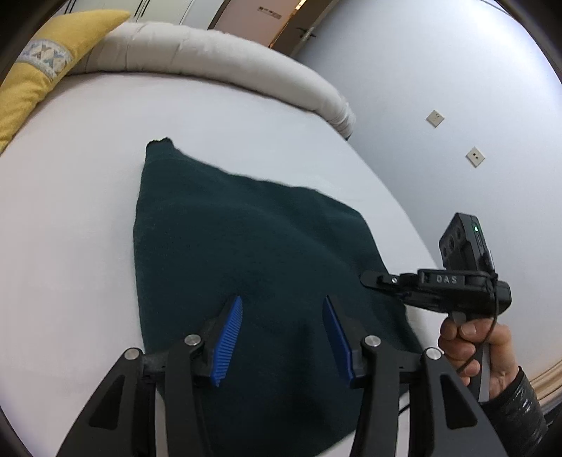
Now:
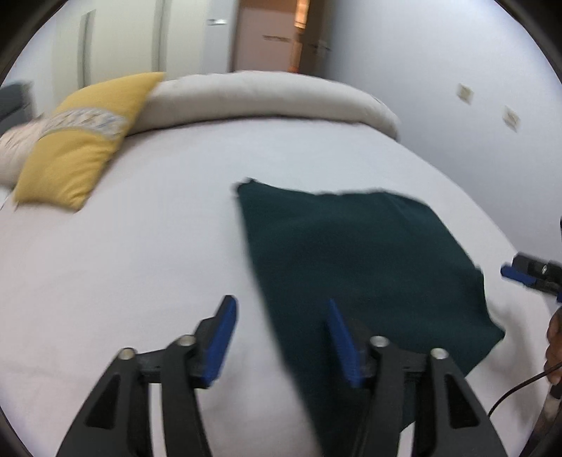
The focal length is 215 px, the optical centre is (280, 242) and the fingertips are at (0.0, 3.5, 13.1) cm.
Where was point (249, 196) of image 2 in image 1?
[155, 158]
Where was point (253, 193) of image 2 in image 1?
[161, 155]
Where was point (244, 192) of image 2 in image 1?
[152, 152]
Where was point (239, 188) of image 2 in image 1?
[149, 147]
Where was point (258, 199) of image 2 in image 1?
[165, 163]
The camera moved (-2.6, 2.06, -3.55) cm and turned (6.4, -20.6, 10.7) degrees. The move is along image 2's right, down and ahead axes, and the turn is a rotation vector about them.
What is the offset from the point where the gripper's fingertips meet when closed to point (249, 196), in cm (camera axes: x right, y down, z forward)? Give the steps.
Same point in image 1: (155, 158)
Lens distortion: too large to triangulate
Estimated depth ~ 25.7 cm
Right of the camera = (x - centre x) * depth / focal length = (249 - 280) * 25.7 / 215 = -3.7 cm
Down from the camera = (y - centre y) * depth / focal length = (196 - 242) * 25.7 / 215 = -5.5 cm
From the fingertips = (right, down, depth) - fingertips = (-3.7, -5.5, 25.7) - (0.0, 3.5, 13.1) = (-3.7, -9.0, 12.6) cm
If I closed now, would that point be between the fingertips? no
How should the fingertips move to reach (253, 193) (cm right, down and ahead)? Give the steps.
Same point in image 1: (161, 155)
Lens distortion: too large to triangulate
Estimated depth ~ 26.0 cm
Right of the camera ~ -3.3 cm
Down from the camera ~ -6.1 cm
From the fingertips = (right, down, depth) - fingertips = (-3.3, -6.1, 26.0) - (0.0, 3.5, 13.1) = (-3.3, -9.6, 12.9) cm
If I closed now, would that point be between the fingertips? no
